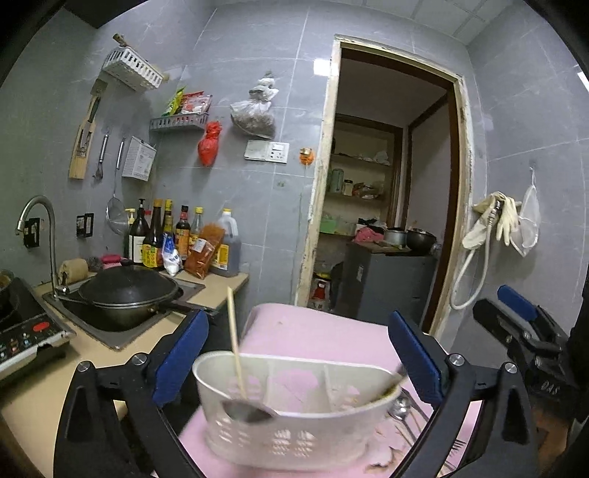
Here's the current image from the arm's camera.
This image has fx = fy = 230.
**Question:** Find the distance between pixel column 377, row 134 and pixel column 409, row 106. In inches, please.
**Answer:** The vector from pixel column 377, row 134 to pixel column 409, row 106 has a length of 20.7 in.

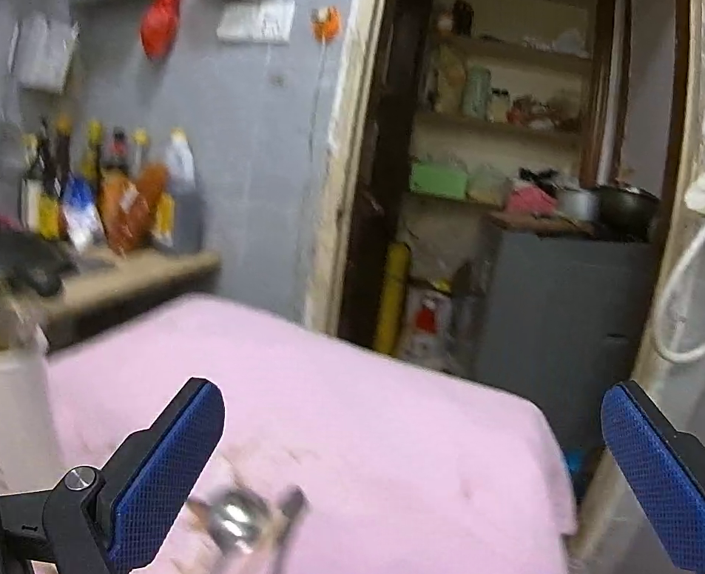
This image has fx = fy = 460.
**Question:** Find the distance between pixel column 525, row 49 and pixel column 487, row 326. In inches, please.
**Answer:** The vector from pixel column 525, row 49 to pixel column 487, row 326 has a length of 55.2 in.

